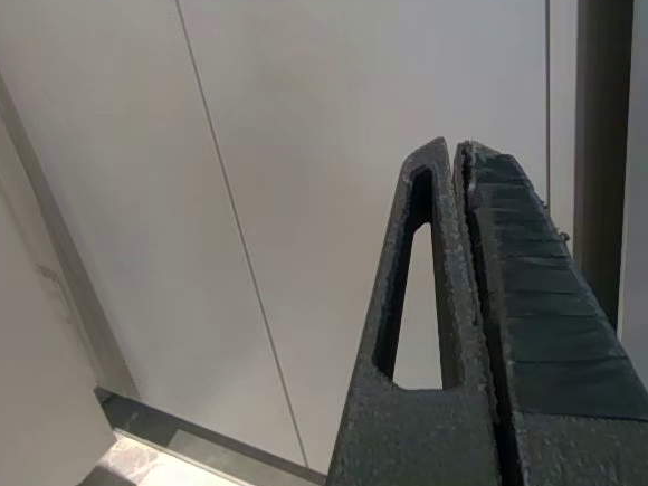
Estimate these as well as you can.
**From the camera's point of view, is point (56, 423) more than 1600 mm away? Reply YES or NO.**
NO

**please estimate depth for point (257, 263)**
730 mm

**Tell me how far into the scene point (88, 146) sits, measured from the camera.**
758 mm

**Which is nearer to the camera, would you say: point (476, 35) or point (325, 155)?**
point (476, 35)

